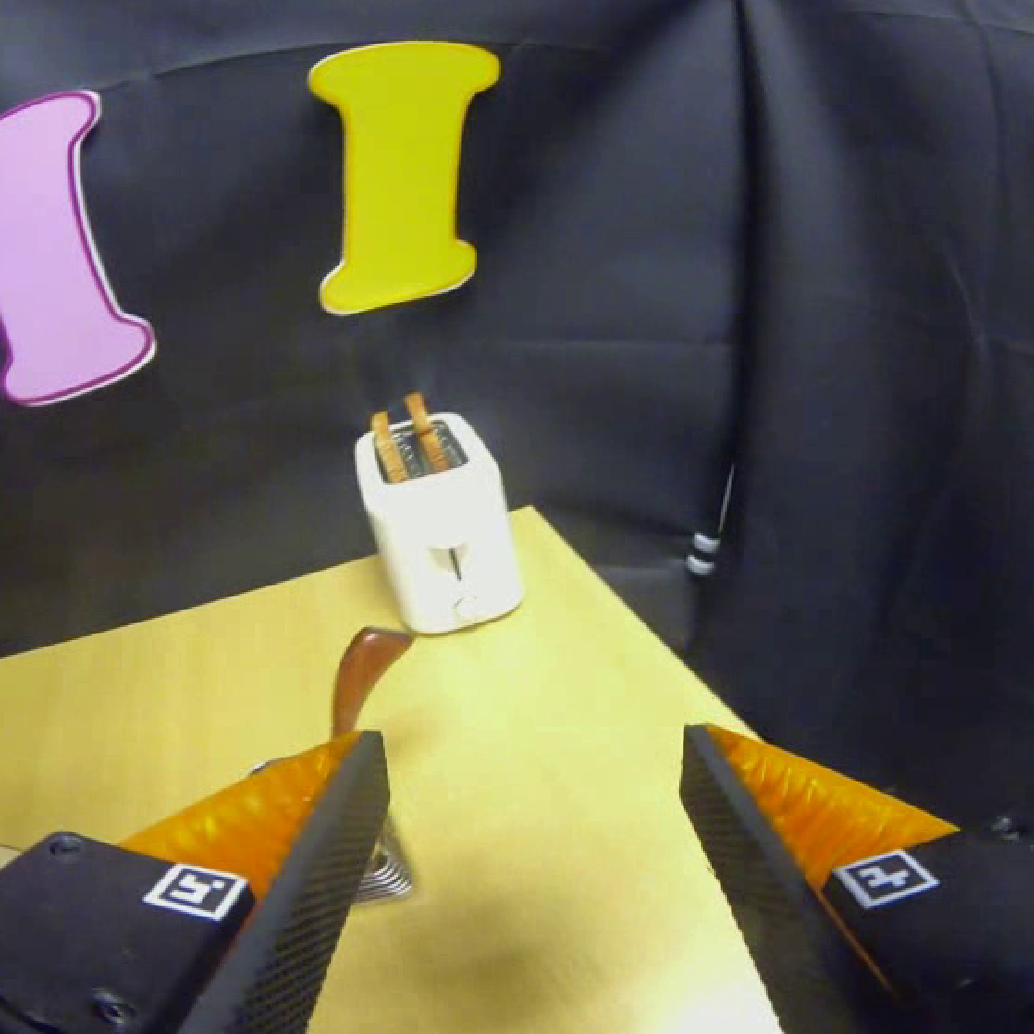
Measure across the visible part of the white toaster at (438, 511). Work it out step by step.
Physical size ≈ 12.6 cm
Edges: (372, 533), (504, 491)
Size in pixels = sqrt((504 - 372)^2 + (533 - 491)^2) = 139 px
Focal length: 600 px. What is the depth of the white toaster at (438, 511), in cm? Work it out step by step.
Distance from the camera = focal length * physical size / size in pixels = 600 * 12.6 / 139 = 54.4 cm
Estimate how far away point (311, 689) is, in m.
0.519
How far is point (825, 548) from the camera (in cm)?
62.1
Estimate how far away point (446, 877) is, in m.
0.329
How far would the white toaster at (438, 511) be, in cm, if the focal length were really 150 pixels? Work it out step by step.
Distance from the camera = focal length * physical size / size in pixels = 150 * 12.6 / 139 = 13.6 cm
